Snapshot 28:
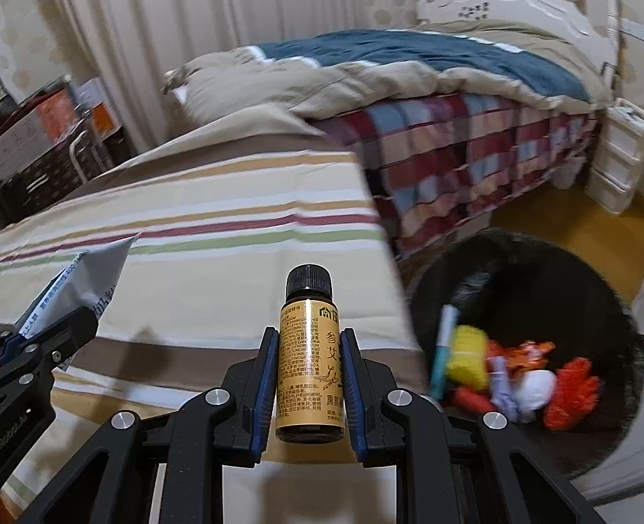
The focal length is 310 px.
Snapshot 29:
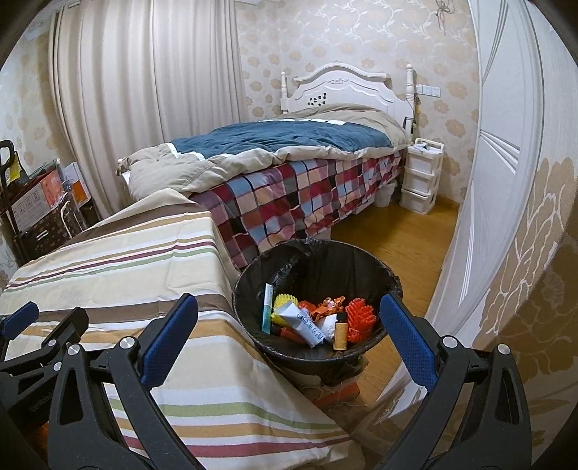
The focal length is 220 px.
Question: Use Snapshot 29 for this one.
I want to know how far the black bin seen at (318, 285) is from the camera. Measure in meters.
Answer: About 0.458m.

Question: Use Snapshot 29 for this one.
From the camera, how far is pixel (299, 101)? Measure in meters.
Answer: About 2.277m.

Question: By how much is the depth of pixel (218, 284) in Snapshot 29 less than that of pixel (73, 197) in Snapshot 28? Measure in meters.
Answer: 0.105m.

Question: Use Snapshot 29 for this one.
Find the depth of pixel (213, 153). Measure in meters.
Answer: About 0.780m.

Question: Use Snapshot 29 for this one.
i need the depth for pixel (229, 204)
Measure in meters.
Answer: About 0.640m.

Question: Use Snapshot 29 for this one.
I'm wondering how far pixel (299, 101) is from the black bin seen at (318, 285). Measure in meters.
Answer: About 2.451m.

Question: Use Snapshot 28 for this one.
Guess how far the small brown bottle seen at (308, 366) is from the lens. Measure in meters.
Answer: About 0.099m.

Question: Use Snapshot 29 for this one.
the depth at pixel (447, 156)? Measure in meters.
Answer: About 1.513m.

